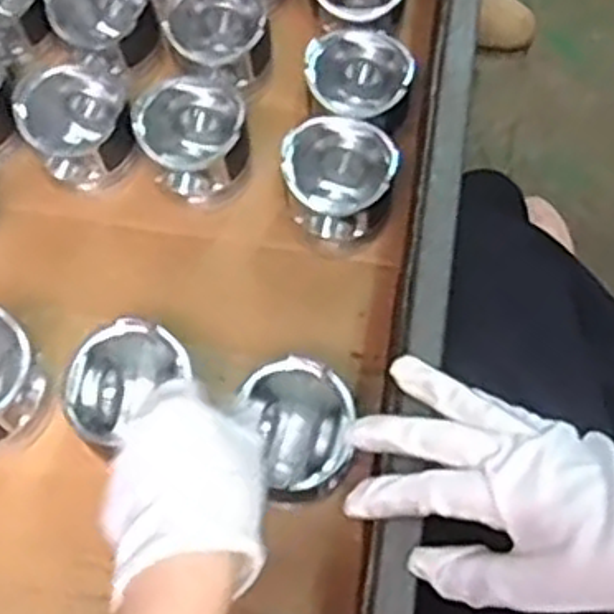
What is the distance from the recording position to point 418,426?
1.585ft

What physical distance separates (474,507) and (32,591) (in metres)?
0.33

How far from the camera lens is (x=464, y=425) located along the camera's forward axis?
1.580ft

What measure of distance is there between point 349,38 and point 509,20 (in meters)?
0.71

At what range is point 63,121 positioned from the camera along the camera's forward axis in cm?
74.9

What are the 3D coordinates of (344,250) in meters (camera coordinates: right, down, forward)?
(0.029, -0.045, 0.732)

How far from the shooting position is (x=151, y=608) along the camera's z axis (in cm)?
44.8

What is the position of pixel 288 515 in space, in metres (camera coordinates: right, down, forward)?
(-0.012, 0.137, 0.659)

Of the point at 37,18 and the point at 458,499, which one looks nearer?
the point at 458,499

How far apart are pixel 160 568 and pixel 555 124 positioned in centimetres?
103.0

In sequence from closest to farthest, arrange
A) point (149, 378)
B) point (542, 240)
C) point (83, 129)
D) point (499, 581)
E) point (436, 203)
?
point (499, 581) → point (436, 203) → point (542, 240) → point (149, 378) → point (83, 129)

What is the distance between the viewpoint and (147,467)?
489 millimetres

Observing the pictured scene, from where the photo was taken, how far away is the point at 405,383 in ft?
1.64

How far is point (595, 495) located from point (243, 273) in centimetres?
37.2

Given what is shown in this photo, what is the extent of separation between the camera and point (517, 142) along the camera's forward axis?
1.31m

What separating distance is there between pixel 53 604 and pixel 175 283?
23.6cm

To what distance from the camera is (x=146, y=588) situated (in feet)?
1.47

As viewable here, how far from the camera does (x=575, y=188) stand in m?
1.26

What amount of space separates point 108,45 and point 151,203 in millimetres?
131

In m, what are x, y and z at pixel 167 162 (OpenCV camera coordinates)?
(-0.103, -0.108, 0.699)

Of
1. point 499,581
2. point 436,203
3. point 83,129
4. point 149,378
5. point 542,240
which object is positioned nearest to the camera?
point 499,581

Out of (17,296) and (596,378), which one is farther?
(17,296)

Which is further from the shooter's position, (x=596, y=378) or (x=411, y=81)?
(x=411, y=81)
